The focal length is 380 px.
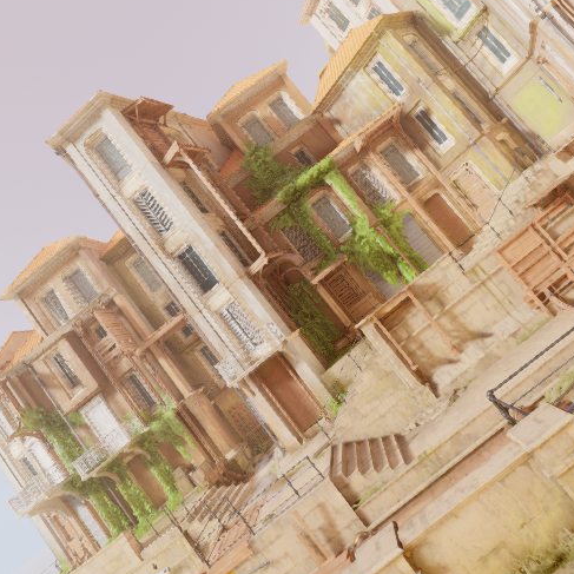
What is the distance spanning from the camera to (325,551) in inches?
486

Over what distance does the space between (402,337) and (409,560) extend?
475 inches

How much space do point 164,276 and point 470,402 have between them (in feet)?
50.4

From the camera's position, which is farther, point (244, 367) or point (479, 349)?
point (244, 367)

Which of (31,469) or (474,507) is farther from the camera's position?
(31,469)

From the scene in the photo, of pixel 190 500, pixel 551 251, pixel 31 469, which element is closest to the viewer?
pixel 551 251

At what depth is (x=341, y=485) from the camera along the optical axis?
12.8 meters

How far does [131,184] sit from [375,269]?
13900mm

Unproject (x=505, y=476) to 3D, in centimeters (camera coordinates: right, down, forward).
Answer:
(244, 212, 406)

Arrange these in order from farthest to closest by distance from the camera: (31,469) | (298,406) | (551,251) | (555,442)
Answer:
(31,469) → (298,406) → (551,251) → (555,442)

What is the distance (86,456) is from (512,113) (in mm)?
31921

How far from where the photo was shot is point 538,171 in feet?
49.8

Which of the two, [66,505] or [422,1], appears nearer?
[422,1]

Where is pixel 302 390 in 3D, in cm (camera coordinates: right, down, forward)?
(81, 513, 1872)

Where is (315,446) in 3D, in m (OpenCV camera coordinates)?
(1.30, 7.03, 16.70)

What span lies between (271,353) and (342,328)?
191 inches

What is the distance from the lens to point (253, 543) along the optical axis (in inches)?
511

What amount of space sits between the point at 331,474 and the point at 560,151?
1464cm

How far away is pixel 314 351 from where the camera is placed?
19.1 meters

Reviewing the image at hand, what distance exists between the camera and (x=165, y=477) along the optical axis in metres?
23.2

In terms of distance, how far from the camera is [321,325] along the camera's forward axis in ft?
66.9

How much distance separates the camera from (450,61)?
2154cm

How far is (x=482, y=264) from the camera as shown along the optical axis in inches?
603
